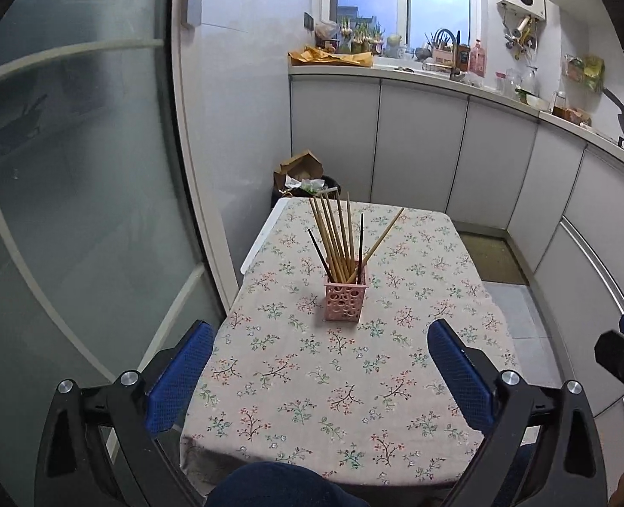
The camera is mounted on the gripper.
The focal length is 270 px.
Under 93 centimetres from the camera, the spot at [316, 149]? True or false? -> false
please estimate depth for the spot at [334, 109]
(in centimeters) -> roughly 105.6 centimetres
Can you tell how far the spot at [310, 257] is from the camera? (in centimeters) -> roughly 65.7 centimetres
